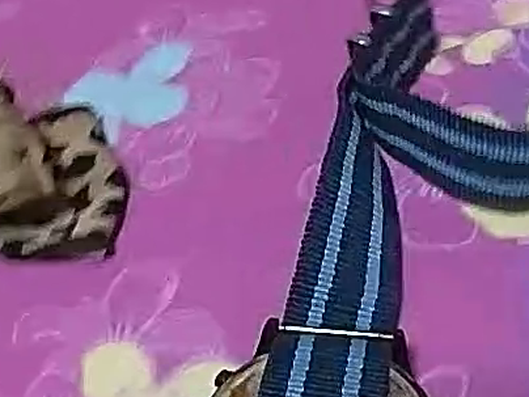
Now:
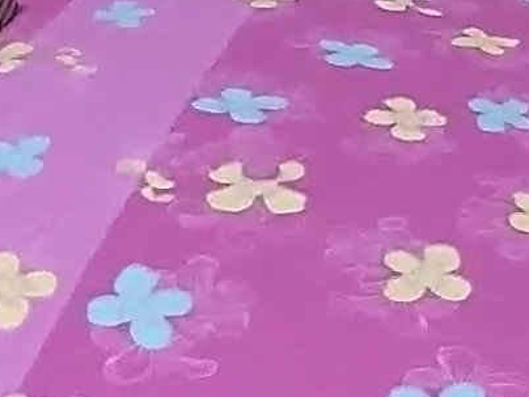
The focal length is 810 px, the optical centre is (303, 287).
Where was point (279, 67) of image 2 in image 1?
out of view
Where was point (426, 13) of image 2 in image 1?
out of view
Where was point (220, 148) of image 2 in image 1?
out of view
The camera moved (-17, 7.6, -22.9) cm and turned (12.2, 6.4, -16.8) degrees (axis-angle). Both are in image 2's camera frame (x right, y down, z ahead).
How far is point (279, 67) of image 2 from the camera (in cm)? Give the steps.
Same point in image 1: out of view, so can't triangulate
Depth by eye: about 44.8 cm
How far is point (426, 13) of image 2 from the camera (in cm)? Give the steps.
Same point in image 1: out of view, so can't triangulate
Depth by eye: about 52.7 cm
